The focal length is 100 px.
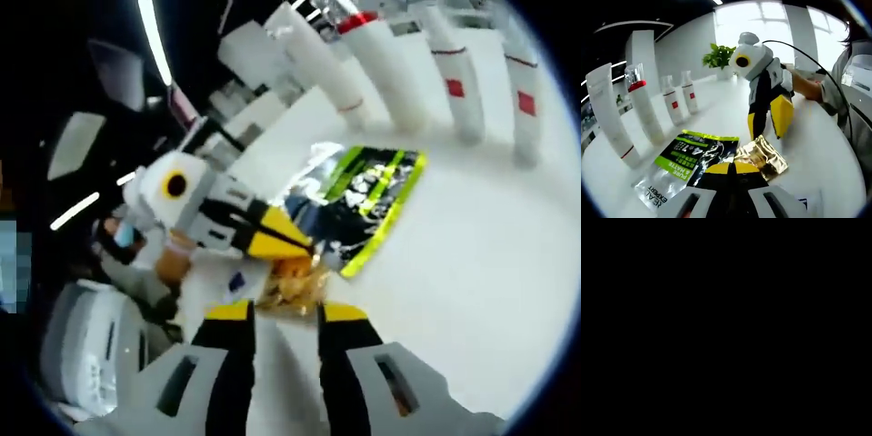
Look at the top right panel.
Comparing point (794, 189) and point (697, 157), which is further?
point (697, 157)

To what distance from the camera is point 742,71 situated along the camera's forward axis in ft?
0.618

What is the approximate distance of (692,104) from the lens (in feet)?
0.908

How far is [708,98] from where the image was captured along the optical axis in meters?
0.415

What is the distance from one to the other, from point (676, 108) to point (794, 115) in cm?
28.2

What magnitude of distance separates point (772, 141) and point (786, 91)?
8.1 cm

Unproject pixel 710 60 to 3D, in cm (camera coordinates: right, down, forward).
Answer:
(-15.9, -47.3, 91.1)

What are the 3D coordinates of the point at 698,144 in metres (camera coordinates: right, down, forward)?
(-0.046, 0.057, 0.155)

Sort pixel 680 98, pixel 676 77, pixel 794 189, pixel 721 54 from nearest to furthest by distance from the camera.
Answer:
pixel 794 189
pixel 680 98
pixel 721 54
pixel 676 77

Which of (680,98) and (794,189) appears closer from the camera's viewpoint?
(794,189)

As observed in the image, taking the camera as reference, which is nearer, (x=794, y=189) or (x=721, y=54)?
(x=794, y=189)

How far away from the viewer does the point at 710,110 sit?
293mm

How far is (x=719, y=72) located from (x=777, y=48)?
1.839 m

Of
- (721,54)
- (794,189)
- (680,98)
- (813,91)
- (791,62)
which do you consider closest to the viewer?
(794,189)

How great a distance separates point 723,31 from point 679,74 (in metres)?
1.775

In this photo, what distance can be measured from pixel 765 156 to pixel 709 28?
2900 mm

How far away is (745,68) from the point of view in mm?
180

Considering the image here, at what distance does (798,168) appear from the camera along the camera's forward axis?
0.295 feet

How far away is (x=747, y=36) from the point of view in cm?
15.4

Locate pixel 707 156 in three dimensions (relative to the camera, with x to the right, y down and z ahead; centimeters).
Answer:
(-2.7, 6.6, 13.2)

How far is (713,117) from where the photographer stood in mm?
252

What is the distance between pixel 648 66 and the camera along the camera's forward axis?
1.925 meters

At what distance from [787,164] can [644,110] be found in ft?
0.808
